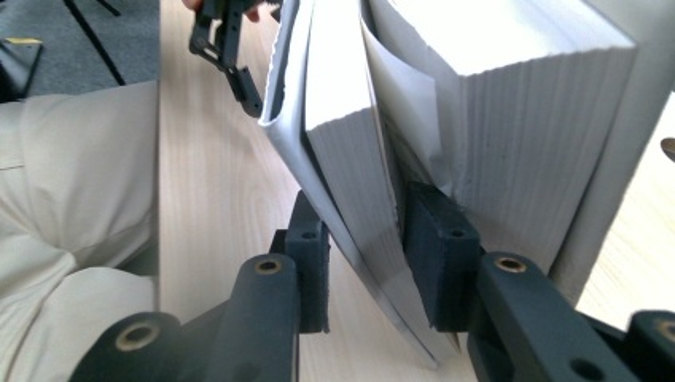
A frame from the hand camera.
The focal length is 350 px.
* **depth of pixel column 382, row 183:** 8cm
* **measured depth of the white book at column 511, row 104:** 7cm
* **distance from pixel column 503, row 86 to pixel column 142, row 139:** 38cm
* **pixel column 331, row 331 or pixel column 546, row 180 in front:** pixel column 546, row 180
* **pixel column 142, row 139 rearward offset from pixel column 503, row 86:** 30cm
